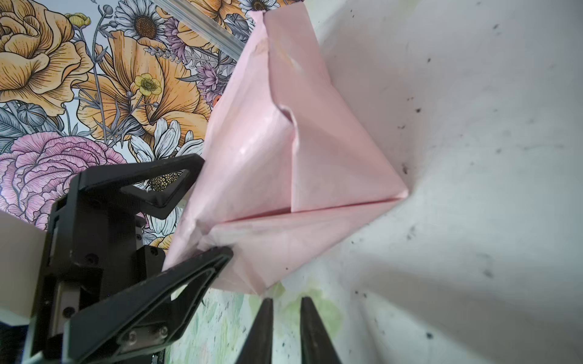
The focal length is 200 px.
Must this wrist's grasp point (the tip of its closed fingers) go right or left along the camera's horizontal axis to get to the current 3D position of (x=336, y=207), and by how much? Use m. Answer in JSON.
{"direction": "right", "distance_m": 0.025}

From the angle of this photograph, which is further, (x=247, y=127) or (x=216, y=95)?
(x=216, y=95)

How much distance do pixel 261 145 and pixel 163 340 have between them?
135mm

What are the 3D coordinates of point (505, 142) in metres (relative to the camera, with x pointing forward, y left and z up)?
(0.072, -0.077, 0.017)

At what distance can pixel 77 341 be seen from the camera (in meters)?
0.093

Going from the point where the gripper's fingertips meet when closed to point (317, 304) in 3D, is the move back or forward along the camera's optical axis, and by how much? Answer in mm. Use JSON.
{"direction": "forward", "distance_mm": 27}

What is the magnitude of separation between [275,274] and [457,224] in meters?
0.111

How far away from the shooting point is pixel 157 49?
0.597 m

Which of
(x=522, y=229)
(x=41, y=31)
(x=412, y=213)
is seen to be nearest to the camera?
(x=522, y=229)

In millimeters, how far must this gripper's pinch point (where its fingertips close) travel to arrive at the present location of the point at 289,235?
34

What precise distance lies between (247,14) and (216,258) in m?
0.643

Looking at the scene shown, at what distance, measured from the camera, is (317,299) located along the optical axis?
0.401ft

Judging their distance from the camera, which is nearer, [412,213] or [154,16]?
[412,213]

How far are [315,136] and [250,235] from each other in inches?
2.49

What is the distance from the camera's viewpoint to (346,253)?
0.115 meters

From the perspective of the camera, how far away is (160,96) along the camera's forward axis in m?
0.615

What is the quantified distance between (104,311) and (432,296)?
0.146m

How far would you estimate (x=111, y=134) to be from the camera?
1.898 feet

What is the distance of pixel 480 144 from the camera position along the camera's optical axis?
78mm

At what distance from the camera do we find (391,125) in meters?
0.116

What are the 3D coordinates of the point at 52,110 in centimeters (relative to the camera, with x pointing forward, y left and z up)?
(52.1, 59.6, 19.9)

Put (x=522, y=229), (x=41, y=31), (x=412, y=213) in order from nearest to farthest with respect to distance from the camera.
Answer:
1. (x=522, y=229)
2. (x=412, y=213)
3. (x=41, y=31)

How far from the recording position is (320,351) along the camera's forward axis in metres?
0.063

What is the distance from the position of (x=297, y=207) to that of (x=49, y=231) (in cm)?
16.3

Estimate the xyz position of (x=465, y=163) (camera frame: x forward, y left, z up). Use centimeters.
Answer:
(8.0, -7.0, 1.1)

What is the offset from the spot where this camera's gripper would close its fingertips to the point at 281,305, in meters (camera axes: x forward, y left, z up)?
(0.054, 0.002, -0.026)
